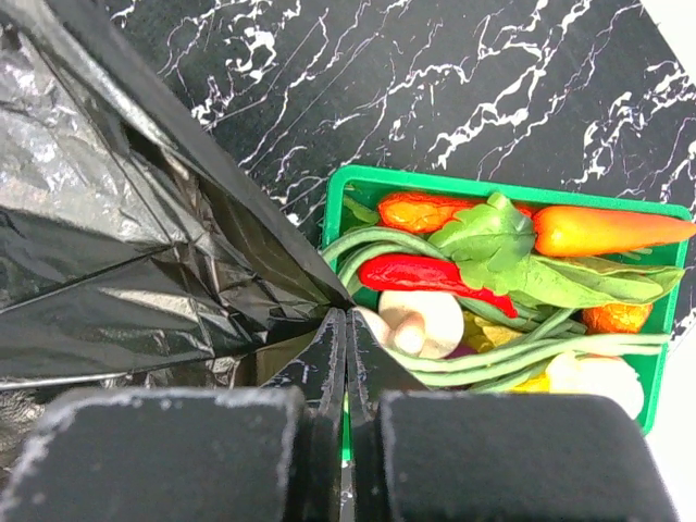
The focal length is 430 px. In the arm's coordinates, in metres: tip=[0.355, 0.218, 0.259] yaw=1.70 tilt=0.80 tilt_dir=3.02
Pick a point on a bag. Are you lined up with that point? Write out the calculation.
Bag: at (153, 271)
Spot straight below the gripper: (283, 261)
Offset right in the picture ~ -0.078 m
Offset up in the picture ~ 0.010 m (measured in the arm's xy plane; from this camera angle, the point appears below the landing spot)
Picture right, in the arm's axes = (cos(yaw), sin(yaw)) = (cos(1.70), sin(1.70)) = (-0.129, 0.992)
Picture up, in the arm's axes = (-sin(yaw), cos(yaw)) = (-0.992, -0.129)
Move = offset right * picture right + offset up * picture up = -0.078 * (-0.129, 0.992) + 0.010 * (-0.992, -0.129) = (0.000, -0.079) m
Target = tip + move = (0.355, 0.218) + (0.000, -0.079) = (0.355, 0.139) m
Length of the move = sqrt(0.000**2 + (-0.079)**2) = 0.079 m
Lined up (within 0.02 m)? 0.079 >= 0.02, so no
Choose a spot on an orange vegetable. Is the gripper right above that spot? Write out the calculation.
Orange vegetable: at (417, 212)
Spot straight below the gripper: (283, 261)
Offset right in the picture ~ 0.106 m
Offset up in the picture ~ 0.042 m
Picture right, in the arm's axes = (cos(yaw), sin(yaw)) = (cos(1.70), sin(1.70)) = (-0.129, 0.992)
Picture up, in the arm's axes = (-sin(yaw), cos(yaw)) = (-0.992, -0.129)
Move = offset right * picture right + offset up * picture up = 0.106 * (-0.129, 0.992) + 0.042 * (-0.992, -0.129) = (-0.055, 0.100) m
Target = tip + move = (0.355, 0.218) + (-0.055, 0.100) = (0.300, 0.318) m
Length of the move = sqrt((-0.055)**2 + 0.100**2) = 0.114 m
Lined up (within 0.02 m)? 0.114 >= 0.02, so no
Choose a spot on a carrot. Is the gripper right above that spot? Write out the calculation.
Carrot: at (569, 231)
Spot straight below the gripper: (283, 261)
Offset right in the picture ~ 0.238 m
Offset up in the picture ~ 0.026 m
Picture right, in the arm's axes = (cos(yaw), sin(yaw)) = (cos(1.70), sin(1.70)) = (-0.129, 0.992)
Picture up, in the arm's axes = (-sin(yaw), cos(yaw)) = (-0.992, -0.129)
Move = offset right * picture right + offset up * picture up = 0.238 * (-0.129, 0.992) + 0.026 * (-0.992, -0.129) = (-0.056, 0.233) m
Target = tip + move = (0.355, 0.218) + (-0.056, 0.233) = (0.299, 0.451) m
Length of the move = sqrt((-0.056)**2 + 0.233**2) = 0.240 m
Lined up (within 0.02 m)? 0.240 >= 0.02, so no
